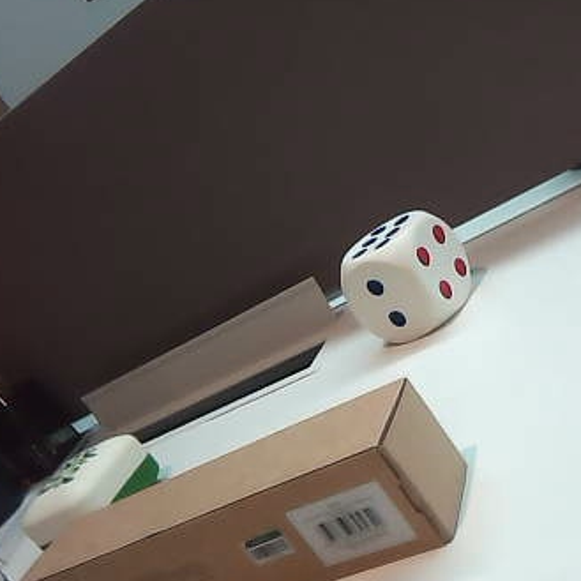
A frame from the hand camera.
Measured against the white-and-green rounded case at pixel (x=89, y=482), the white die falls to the right in the image.
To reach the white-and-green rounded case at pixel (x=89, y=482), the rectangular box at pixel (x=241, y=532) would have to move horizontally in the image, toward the left.
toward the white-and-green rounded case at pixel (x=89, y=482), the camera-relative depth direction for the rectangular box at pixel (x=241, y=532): farther
